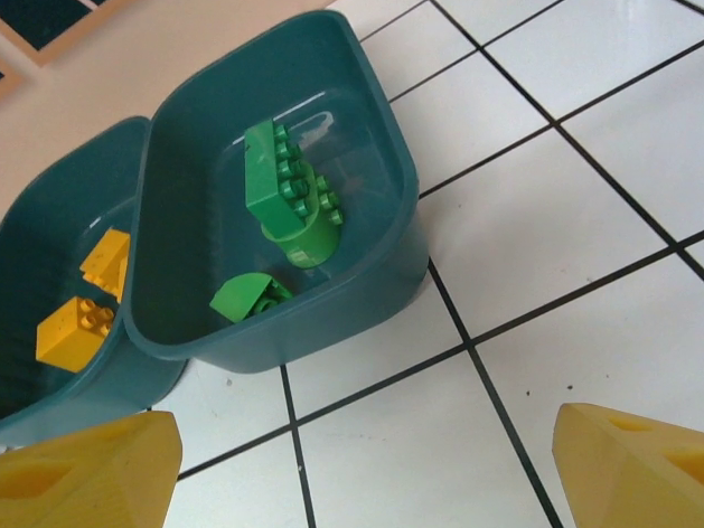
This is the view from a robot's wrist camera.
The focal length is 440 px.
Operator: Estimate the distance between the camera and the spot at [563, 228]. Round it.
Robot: Maybe 0.22 m.
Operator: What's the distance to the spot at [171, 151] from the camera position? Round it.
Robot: The depth is 0.33 m.
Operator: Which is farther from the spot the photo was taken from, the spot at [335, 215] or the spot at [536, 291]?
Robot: It would be the spot at [335, 215].
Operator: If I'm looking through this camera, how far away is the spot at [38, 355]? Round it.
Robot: The spot at [38, 355] sits about 0.31 m away.
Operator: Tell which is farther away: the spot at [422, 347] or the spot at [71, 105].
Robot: The spot at [71, 105], by depth.
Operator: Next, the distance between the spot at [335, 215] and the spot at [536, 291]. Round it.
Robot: The distance is about 0.12 m.
